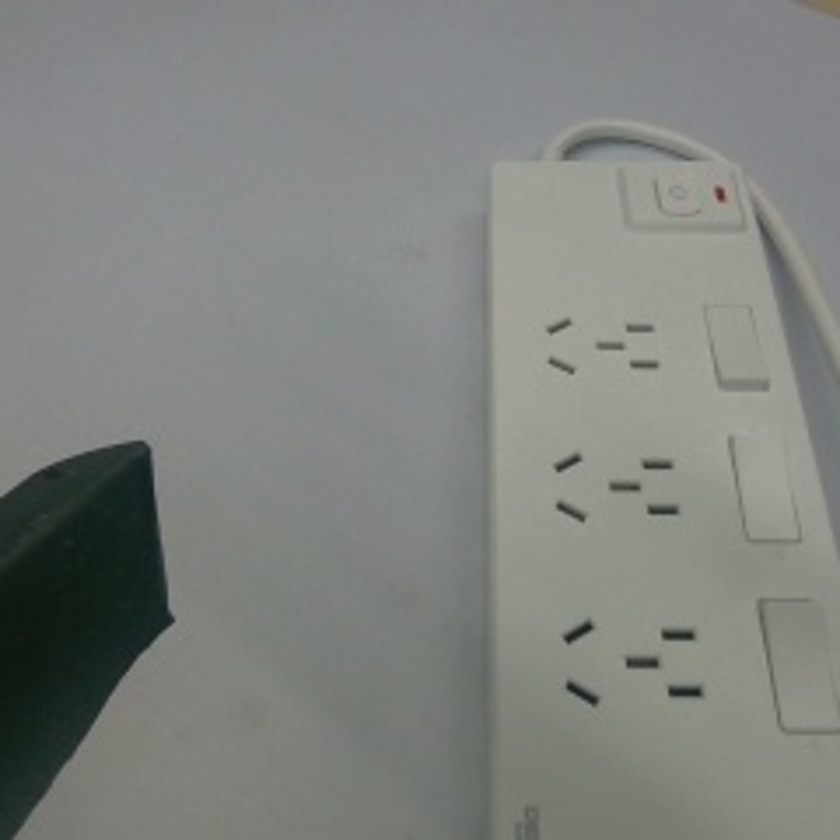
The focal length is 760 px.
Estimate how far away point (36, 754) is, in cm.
6.8
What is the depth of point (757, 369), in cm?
20.9
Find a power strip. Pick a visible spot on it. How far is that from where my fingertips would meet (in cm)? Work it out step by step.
Where the fingertips would meet: at (517, 463), depth ≈ 11.2 cm
Power strip: at (684, 712), depth ≈ 16.7 cm
Ahead = object depth − fingertip depth = 16.7 − 11.2 = 5.5 cm
Right of the fingertips ≈ 4.1 cm
Down from the fingertips ≈ 5.8 cm
Straight-line distance = √(ahead² + right² + down²) = √(5.5² + 4.1² + 5.8²) = 9.0 cm
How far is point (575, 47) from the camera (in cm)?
32.4
